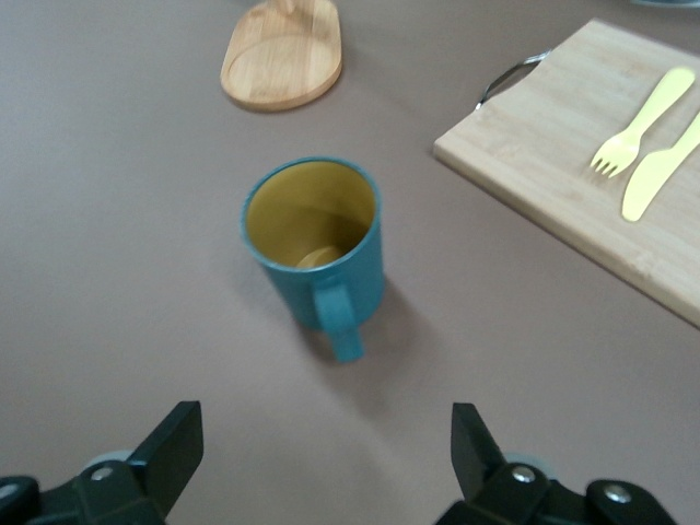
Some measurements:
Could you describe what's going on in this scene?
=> A blue mug with a yellow inside stands on a plain greyish surface, with a small wooden piece behind it. To the right, a pale yellow fork and knife lie on a wooden board with a metal handle. Two dark gripper fingers reach in from the bottom edge.
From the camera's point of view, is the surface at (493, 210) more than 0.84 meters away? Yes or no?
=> No
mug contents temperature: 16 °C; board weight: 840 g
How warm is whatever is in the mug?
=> The mug's contents are at 16 °C.
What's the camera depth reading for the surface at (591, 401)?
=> 0.262 meters
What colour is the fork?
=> The fork is pale yellow.
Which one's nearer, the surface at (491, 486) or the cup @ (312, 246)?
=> The surface at (491, 486)
